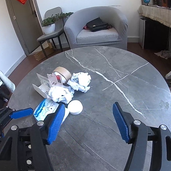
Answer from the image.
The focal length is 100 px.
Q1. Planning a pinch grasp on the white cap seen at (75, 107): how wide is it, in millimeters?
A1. ~31 millimeters

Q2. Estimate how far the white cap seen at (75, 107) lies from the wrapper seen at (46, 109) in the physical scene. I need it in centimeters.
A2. ~6.7 centimeters

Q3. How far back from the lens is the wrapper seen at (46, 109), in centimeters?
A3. ~18.9 centimeters

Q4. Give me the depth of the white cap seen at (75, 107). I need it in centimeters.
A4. ~18.7 centimeters

